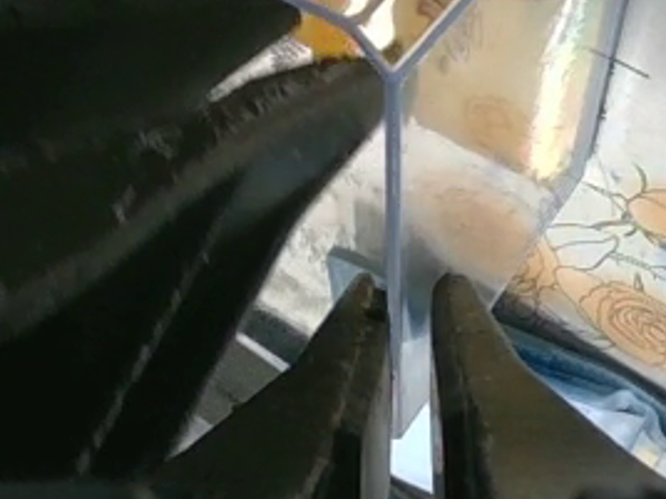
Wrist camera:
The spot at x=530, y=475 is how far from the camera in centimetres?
About 7.9 cm.

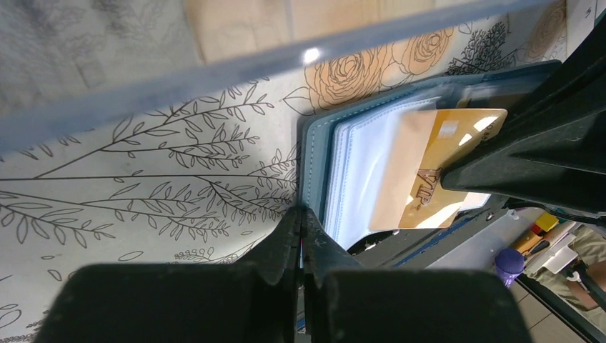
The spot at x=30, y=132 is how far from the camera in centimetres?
About 7.2 cm.

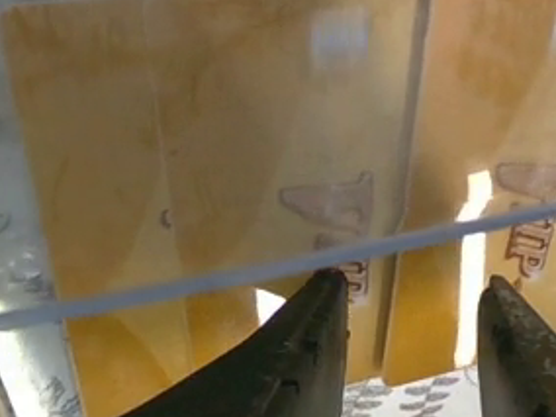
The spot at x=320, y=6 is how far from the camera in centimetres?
About 12.3 cm.

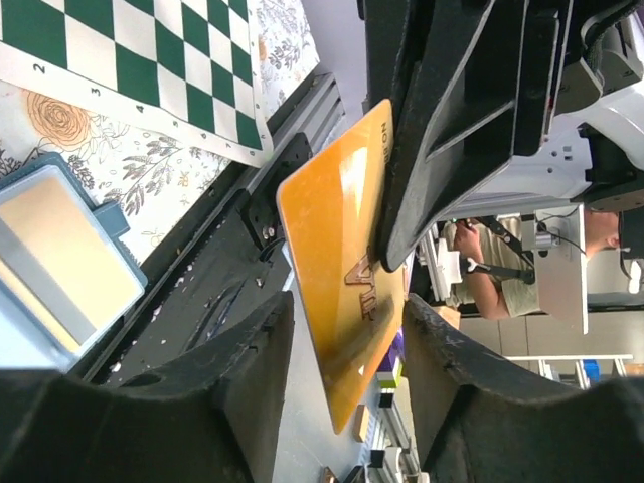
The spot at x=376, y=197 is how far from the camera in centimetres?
About 11.8 cm.

